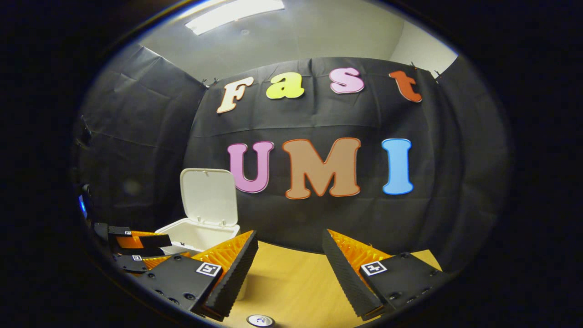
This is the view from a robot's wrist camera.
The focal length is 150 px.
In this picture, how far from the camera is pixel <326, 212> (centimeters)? 63.6
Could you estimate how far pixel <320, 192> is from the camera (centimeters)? 64.6
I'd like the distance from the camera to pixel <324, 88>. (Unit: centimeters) 65.6
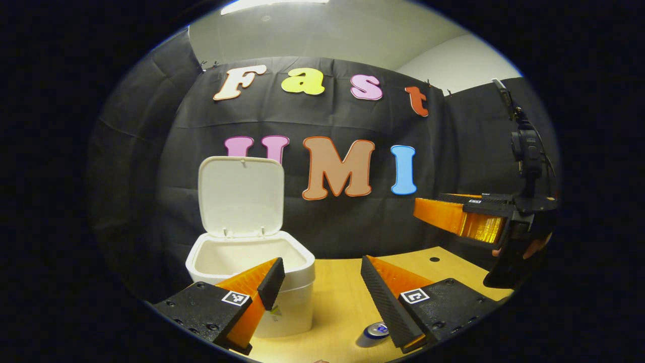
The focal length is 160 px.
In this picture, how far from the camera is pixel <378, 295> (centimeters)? 8.2
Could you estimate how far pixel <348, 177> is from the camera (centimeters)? 69.7
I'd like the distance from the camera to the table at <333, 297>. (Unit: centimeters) 36.2
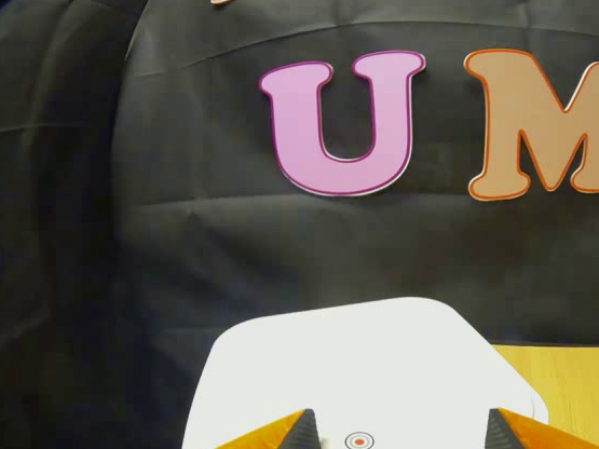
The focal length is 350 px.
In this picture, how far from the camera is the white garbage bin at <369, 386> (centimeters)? 17.5
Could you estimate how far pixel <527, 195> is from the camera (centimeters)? 48.2
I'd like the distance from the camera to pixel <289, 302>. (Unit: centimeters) 74.4
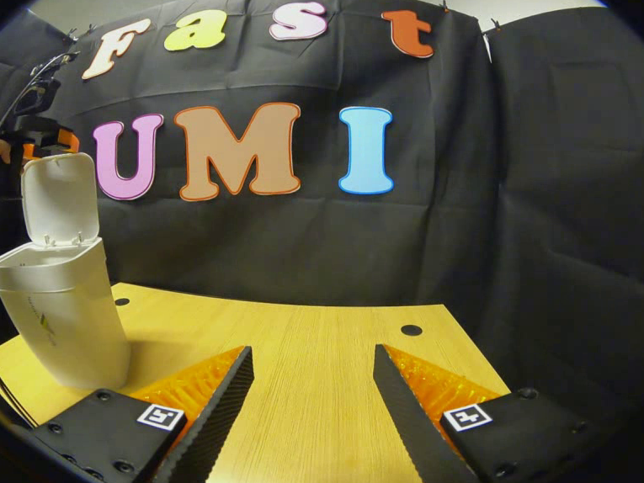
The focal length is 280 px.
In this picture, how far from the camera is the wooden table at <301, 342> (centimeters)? 55.7
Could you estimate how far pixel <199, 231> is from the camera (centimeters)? 75.0
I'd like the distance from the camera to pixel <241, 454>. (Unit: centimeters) 24.5
